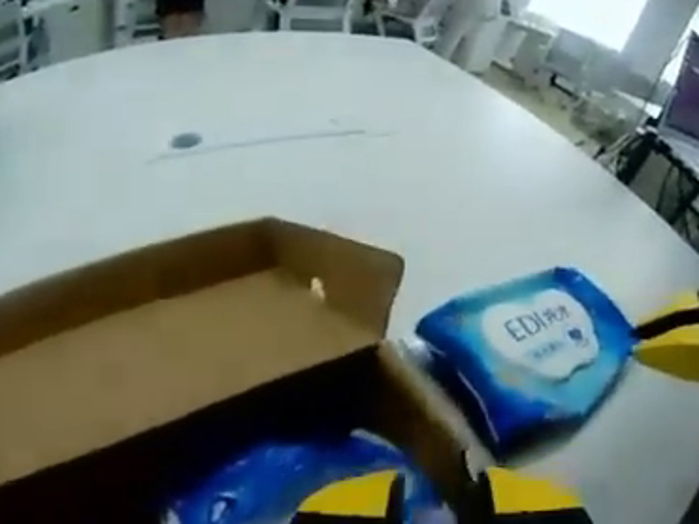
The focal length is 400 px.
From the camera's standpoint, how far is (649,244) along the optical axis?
0.47 m

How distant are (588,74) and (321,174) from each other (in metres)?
4.56

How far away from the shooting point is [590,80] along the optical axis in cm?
353.9

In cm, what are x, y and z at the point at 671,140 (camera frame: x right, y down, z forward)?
(63.3, -27.3, 58.7)

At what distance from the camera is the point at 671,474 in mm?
211

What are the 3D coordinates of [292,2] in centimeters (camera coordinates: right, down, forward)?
(-44.0, -157.7, 206.3)

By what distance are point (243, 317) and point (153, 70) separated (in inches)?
26.12

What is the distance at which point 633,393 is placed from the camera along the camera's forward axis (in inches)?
10.69

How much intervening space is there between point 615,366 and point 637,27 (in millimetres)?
4921

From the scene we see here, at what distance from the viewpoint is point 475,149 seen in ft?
1.82

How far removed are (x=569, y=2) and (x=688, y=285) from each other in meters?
4.93

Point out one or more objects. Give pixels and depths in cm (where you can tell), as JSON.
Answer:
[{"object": "open brown cardboard shoe box", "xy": [108, 413]}, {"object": "white table", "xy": [202, 149], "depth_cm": 44.2}, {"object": "blue soft pack", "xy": [249, 489], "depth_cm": 15.1}]

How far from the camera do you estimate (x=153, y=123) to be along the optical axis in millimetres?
482

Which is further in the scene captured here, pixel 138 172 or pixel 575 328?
pixel 138 172

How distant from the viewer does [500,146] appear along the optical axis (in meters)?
0.59

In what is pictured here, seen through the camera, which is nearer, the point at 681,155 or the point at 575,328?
the point at 575,328

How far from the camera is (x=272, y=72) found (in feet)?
2.20
